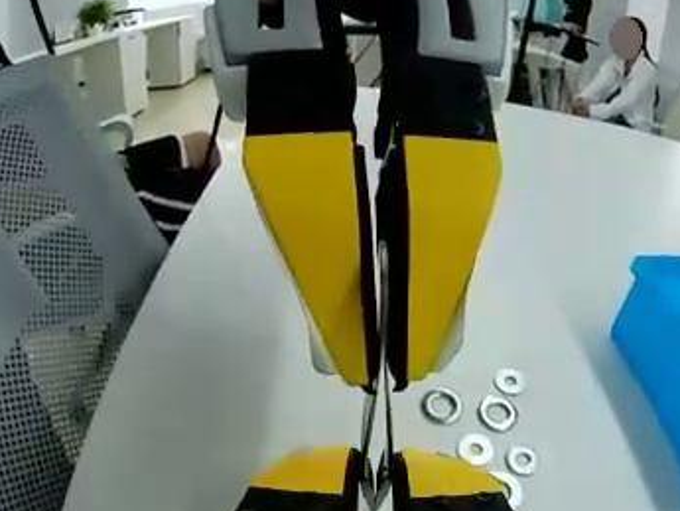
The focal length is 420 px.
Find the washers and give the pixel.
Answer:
(499, 415)

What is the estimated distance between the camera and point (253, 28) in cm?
8.3

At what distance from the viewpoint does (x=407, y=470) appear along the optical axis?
0.09 metres

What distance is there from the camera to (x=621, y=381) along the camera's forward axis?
0.608 ft

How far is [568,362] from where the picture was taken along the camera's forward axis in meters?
0.20

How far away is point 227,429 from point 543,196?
34.4cm

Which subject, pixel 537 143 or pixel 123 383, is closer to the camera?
pixel 123 383

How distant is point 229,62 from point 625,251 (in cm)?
34.3

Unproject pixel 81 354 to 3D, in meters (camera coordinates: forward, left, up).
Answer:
(0.208, 0.154, -0.057)

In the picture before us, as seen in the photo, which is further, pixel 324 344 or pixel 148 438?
pixel 148 438

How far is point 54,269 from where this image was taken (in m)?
0.21

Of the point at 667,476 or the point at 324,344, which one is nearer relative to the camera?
the point at 324,344

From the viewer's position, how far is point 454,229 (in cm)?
7.4

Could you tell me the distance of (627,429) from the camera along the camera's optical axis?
0.525 ft

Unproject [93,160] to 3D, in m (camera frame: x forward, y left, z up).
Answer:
(0.226, 0.157, 0.059)

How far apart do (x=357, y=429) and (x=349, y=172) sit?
5.18 inches

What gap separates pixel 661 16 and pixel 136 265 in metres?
4.43

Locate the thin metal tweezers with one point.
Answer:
(373, 435)

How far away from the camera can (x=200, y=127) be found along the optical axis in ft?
8.88
